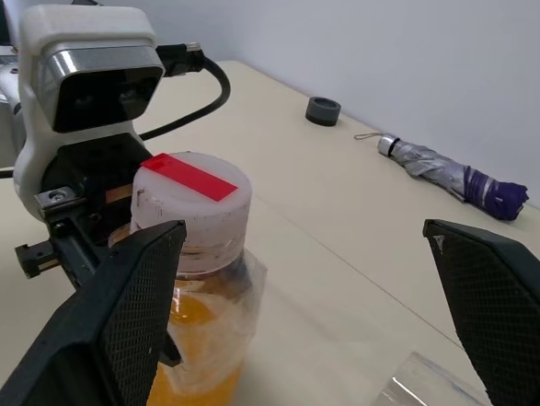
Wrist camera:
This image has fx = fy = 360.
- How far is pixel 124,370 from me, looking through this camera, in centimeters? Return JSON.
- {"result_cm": 6.4}
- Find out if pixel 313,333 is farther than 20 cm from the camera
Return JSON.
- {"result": true}
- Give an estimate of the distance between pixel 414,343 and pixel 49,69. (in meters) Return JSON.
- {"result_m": 0.310}
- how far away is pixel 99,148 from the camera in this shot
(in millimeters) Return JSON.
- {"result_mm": 161}
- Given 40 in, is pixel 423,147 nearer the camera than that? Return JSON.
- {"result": true}
